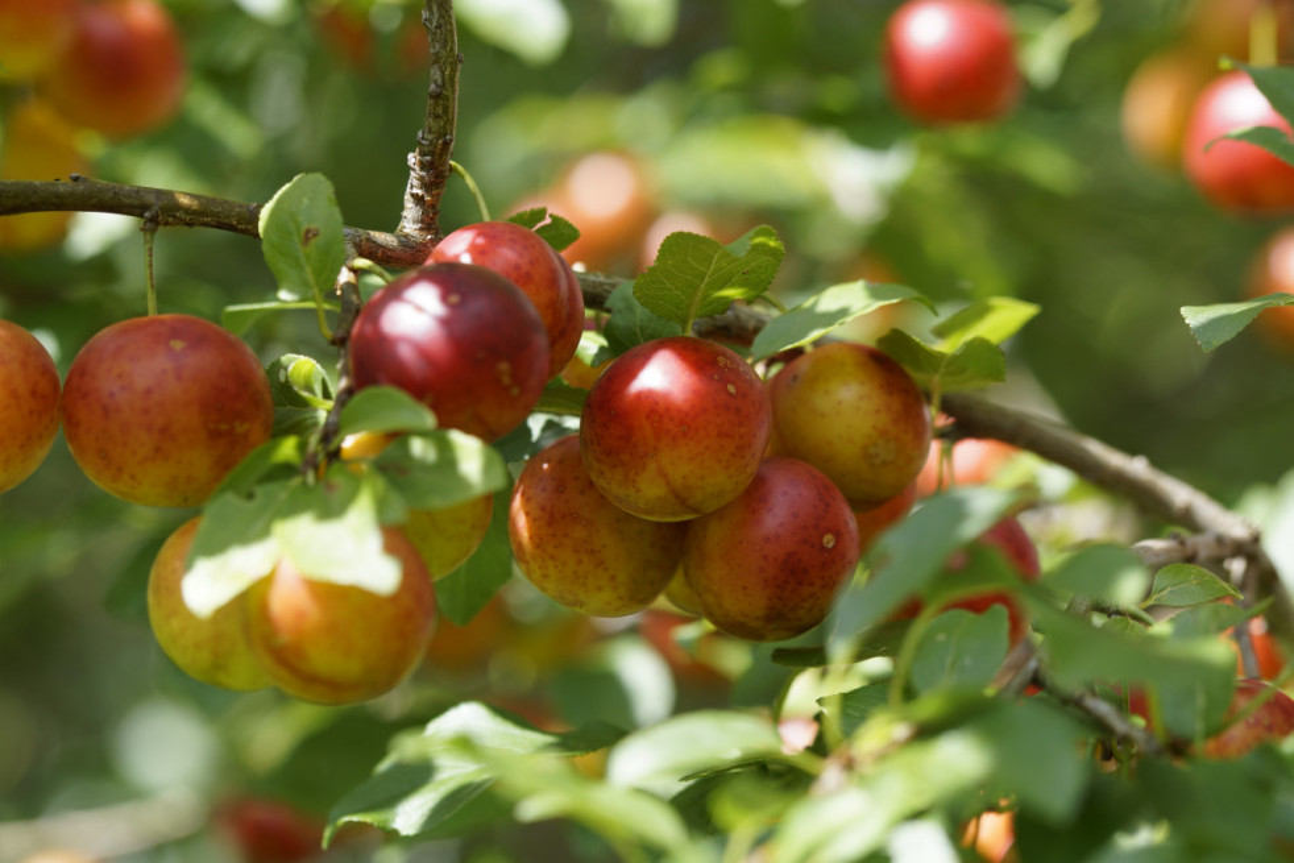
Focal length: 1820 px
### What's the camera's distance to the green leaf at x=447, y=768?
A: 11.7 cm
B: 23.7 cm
B

